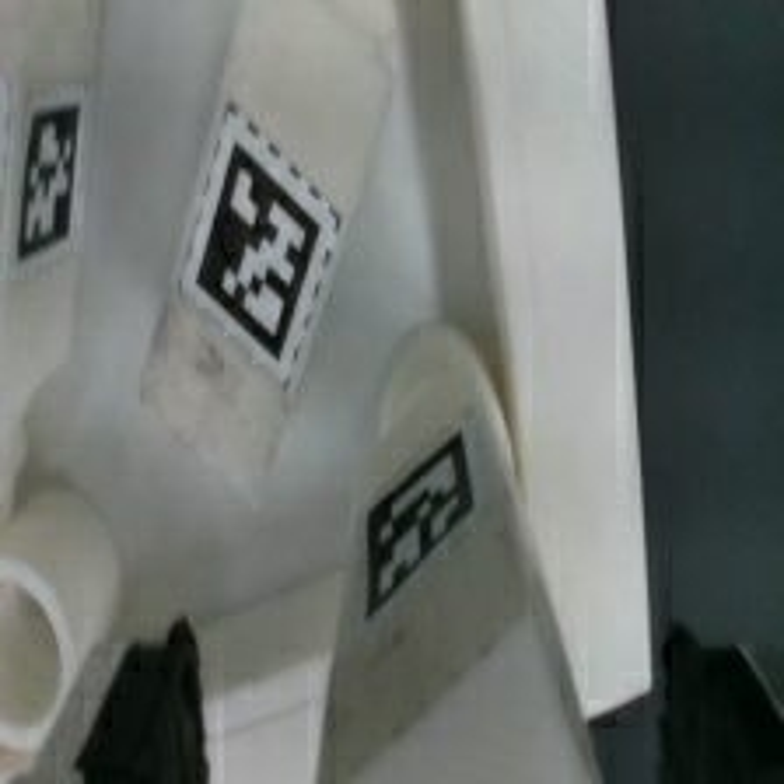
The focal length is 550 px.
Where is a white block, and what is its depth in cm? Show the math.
Pixel: (299, 113)
Edges: (188, 225), (333, 263)
Apparent size = sqrt((333 - 188)^2 + (263 - 225)^2) = 150 px
Real size ≈ 3.2 cm
Depth = focal length * real size / apparent size = 550 * 3.2 / 150 = 11.7 cm
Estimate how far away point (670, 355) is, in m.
0.159
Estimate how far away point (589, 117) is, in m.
0.120
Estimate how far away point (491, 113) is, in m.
0.120
